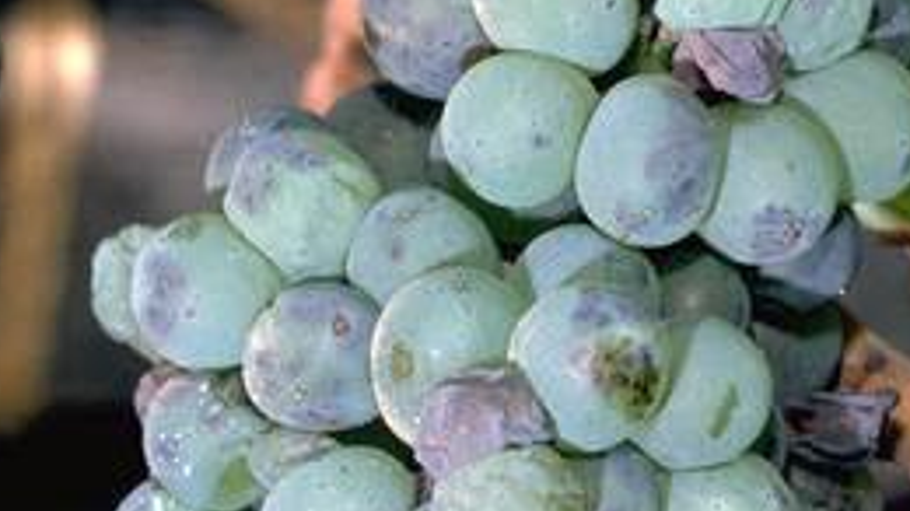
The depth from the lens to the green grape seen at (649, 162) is 387 millimeters.
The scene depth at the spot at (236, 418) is 409 millimeters.
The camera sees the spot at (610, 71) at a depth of 401 millimeters.
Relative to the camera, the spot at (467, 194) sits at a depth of 406 millimeters.
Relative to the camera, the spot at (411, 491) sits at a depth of 400 millimeters.
